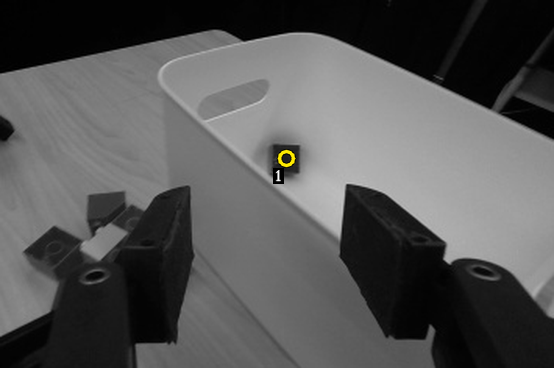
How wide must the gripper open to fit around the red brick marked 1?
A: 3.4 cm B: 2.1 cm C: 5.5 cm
A
